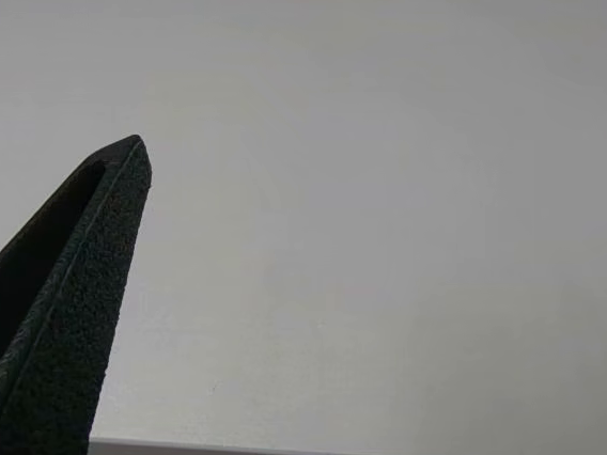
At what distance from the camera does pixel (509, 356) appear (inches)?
The depth is 9.6 inches.
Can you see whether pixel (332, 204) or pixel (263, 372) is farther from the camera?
Pixel (332, 204) is the more distant one.
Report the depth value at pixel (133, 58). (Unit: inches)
About 14.5 inches from the camera.
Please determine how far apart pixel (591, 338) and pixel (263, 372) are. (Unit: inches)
Around 4.7 inches.
